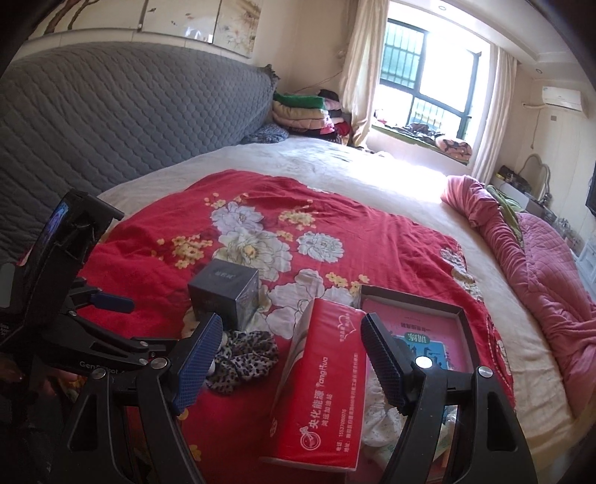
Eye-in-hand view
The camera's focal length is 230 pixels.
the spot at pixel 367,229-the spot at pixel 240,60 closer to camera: spot at pixel 367,229
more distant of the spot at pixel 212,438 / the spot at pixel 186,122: spot at pixel 186,122
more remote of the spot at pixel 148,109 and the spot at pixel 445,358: spot at pixel 148,109
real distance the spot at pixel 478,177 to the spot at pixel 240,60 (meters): 2.908
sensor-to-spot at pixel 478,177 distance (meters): 2.076
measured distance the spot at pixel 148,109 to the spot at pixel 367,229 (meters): 0.892
